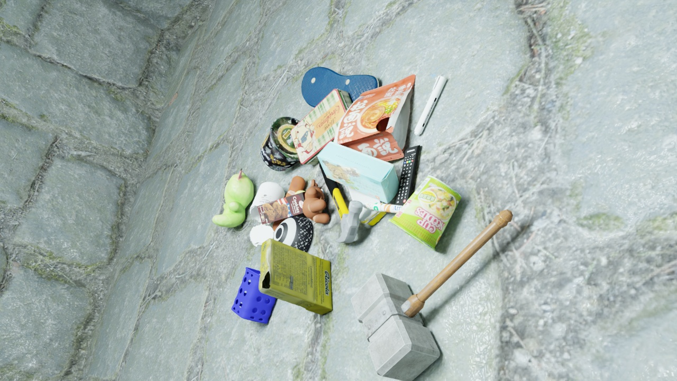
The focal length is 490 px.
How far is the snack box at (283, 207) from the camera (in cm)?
125.6
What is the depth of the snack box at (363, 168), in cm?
101.9
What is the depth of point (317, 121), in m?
1.243
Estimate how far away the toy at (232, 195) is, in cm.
155.1
